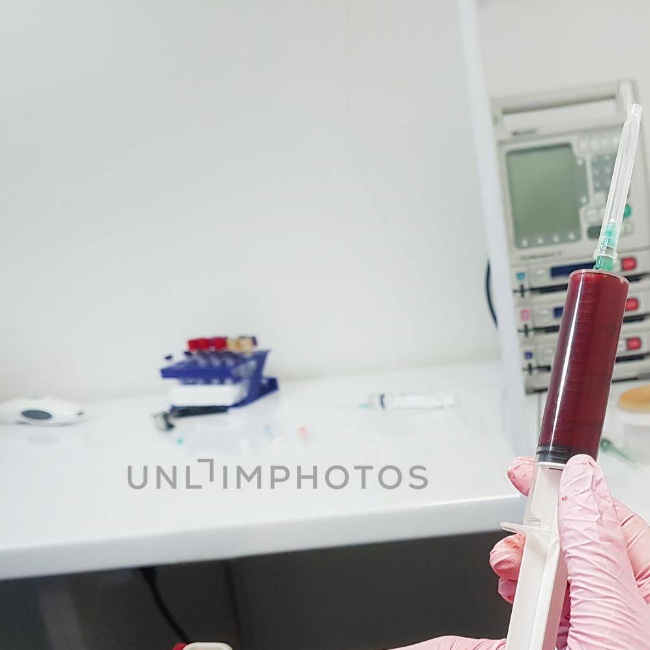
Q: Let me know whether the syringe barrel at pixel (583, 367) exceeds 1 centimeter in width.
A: Yes.
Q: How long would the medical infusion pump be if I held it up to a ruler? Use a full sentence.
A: Measured along its longest side, the medical infusion pump is about 18.1 centimeters.
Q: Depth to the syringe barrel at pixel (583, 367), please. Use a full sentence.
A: Relative to the camera, the syringe barrel at pixel (583, 367) sits at a depth of 47.4 centimeters.
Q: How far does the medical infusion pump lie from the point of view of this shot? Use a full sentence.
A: In camera coordinates, the medical infusion pump has a depth of 81.0 centimeters.
